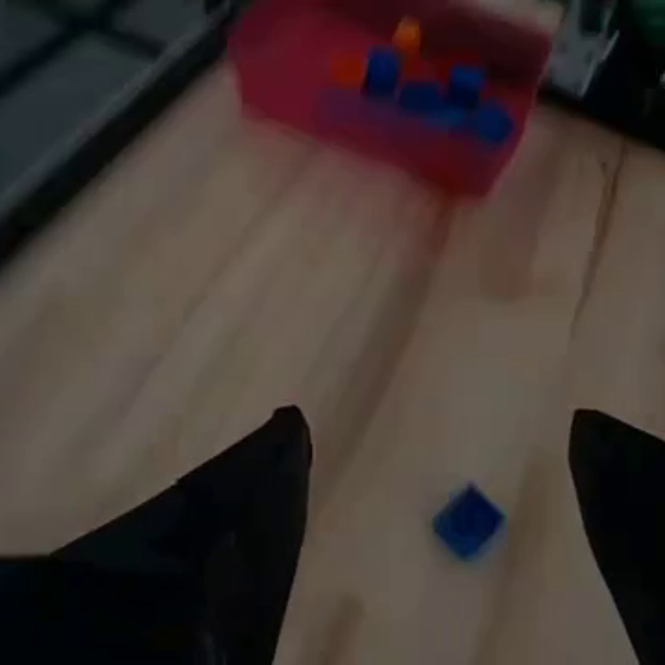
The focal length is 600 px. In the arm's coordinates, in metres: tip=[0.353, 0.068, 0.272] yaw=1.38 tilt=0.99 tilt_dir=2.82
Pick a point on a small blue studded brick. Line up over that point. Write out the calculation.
Small blue studded brick: pixel (468, 521)
Spot straight below the gripper: (324, 662)
Error right in the picture ≈ 0.079 m
Error up in the picture ≈ 0.073 m
Picture right, in the arm's axes = (cos(yaw), sin(yaw)) = (cos(1.38), sin(1.38)) = (0.190, 0.982)
Picture up, in the arm's axes = (-sin(yaw), cos(yaw)) = (-0.982, 0.190)
Move = error right · picture right + error up · picture up = 0.079 · (0.190, 0.982) + 0.073 · (-0.982, 0.190) = (-0.057, 0.091) m
New position = tip + move = (0.353, 0.068) + (-0.057, 0.091) = (0.296, 0.159) m
Length of the move = √((-0.057)² + 0.091²) = 0.107 m
Lined up to begin with (within 0.02 m)? 0.107 ≥ 0.02, so no
